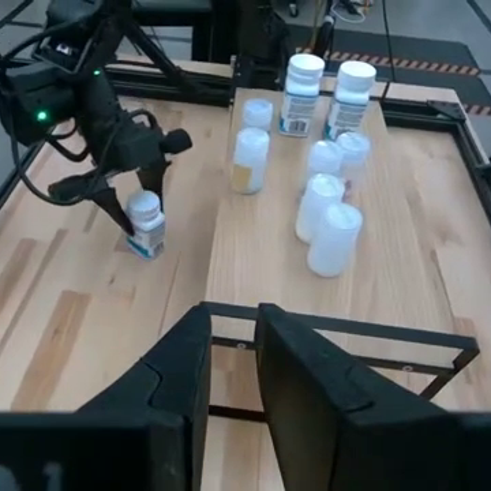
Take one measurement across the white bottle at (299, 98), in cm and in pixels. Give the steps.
Actual size ≈ 9.0 cm
Edges: (293, 136), (308, 55)
Size in pixels = √((308 - 293)² + (136 - 55)²) = 82 px
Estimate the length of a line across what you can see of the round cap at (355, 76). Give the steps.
Actual size ≈ 3.9 cm
Edges: (337, 76), (374, 76)
Size in pixels = 374 - 337 = 37 px
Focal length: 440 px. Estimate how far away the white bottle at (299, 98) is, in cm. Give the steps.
Distance = focal length · actual size / size in pixels = 440 · 9.0 / 82 = 48.3 cm
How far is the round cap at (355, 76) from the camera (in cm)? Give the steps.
Distance = focal length · actual size / size in pixels = 440 · 3.9 / 37 = 46.4 cm
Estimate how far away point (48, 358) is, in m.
0.482
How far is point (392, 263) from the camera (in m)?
0.400
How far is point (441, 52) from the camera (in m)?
3.023
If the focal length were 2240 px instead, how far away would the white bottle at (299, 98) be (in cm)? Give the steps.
Distance = focal length · actual size / size in pixels = 2240 · 9.0 / 82 = 245.9 cm
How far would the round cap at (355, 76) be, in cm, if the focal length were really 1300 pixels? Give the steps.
Distance = focal length · actual size / size in pixels = 1300 · 3.9 / 37 = 137.0 cm
